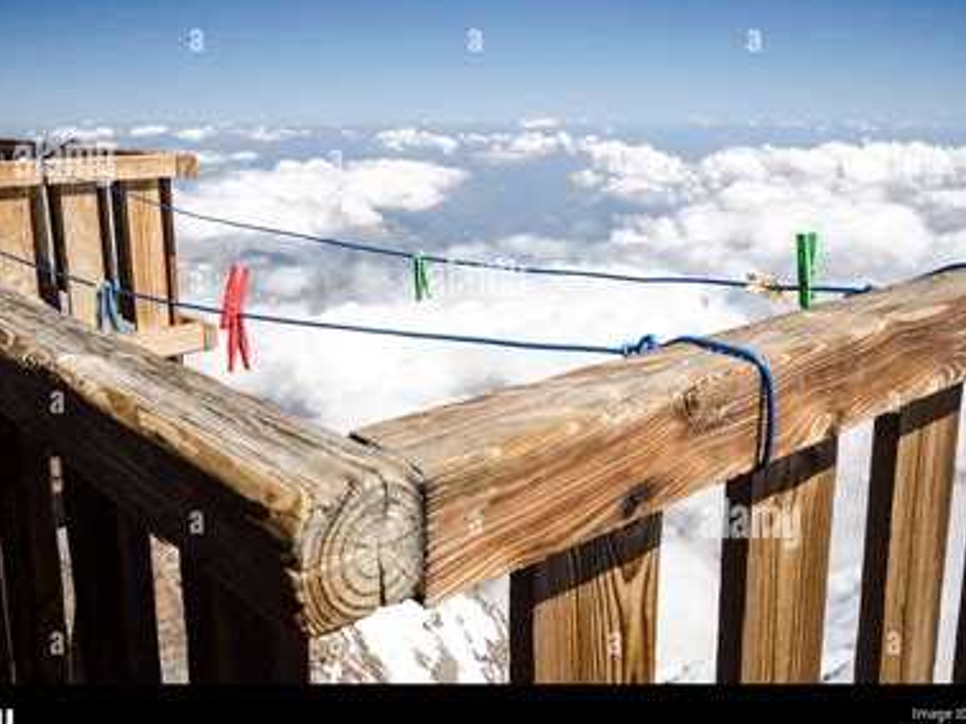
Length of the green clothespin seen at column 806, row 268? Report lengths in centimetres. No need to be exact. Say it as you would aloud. six centimetres
